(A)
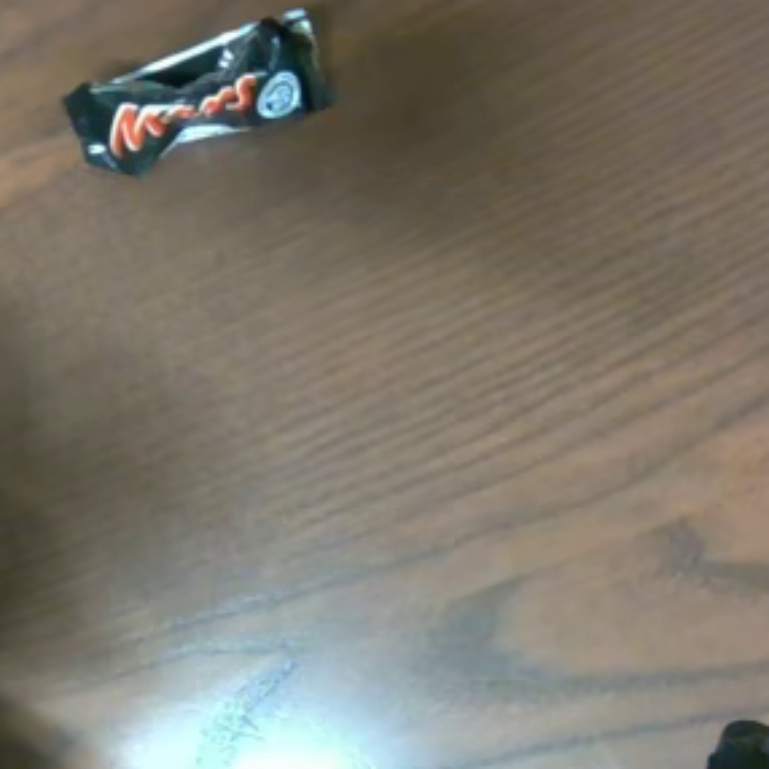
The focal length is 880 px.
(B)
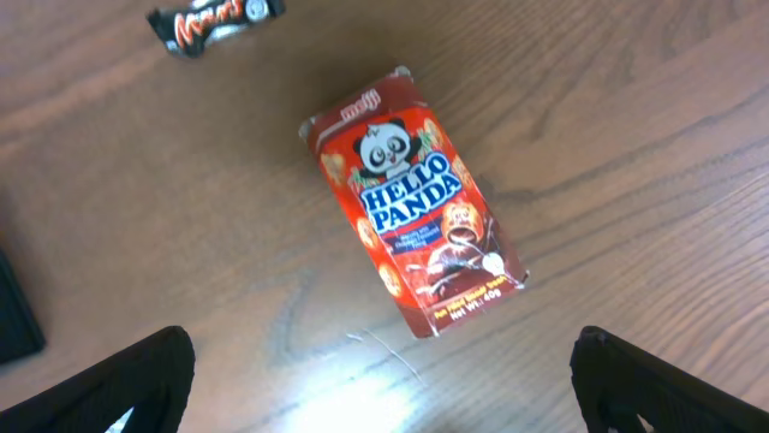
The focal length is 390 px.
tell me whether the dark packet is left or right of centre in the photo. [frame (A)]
left
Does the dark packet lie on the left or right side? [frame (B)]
left
